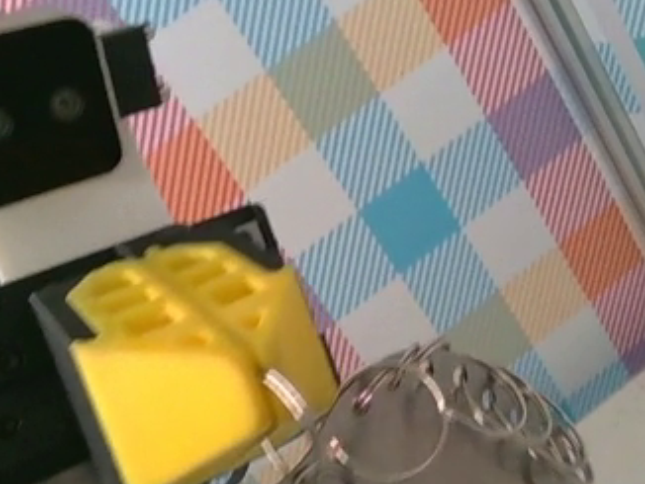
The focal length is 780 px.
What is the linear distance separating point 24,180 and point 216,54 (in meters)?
0.596

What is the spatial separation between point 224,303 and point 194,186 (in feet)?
2.060

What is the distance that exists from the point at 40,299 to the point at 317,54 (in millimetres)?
656

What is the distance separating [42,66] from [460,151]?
0.699 m

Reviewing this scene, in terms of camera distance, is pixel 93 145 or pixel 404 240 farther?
pixel 404 240

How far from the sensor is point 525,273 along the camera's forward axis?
0.900m

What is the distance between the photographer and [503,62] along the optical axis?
85.0 centimetres

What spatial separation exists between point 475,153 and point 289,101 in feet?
0.705

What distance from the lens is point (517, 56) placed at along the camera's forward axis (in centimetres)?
85.3

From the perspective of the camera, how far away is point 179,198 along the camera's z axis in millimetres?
778

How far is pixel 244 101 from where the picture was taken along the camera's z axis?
78.1 centimetres

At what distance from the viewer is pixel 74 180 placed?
20.3 centimetres

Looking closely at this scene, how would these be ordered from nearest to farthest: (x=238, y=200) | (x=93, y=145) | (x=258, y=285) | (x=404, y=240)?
(x=258, y=285)
(x=93, y=145)
(x=238, y=200)
(x=404, y=240)

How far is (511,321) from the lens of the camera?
90.5 centimetres

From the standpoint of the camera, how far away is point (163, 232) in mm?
206

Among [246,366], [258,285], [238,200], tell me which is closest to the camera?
[246,366]

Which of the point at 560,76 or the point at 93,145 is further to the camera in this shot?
the point at 560,76

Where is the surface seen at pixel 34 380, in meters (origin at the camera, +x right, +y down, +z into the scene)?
(-0.073, 0.035, 0.194)

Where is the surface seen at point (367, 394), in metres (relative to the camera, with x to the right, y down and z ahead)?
(0.009, 0.031, 0.156)

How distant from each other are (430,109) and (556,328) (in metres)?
0.306

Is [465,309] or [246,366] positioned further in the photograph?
[465,309]

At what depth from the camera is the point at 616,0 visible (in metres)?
0.771

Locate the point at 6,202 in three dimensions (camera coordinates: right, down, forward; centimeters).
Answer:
(-8.0, -1.0, 19.5)
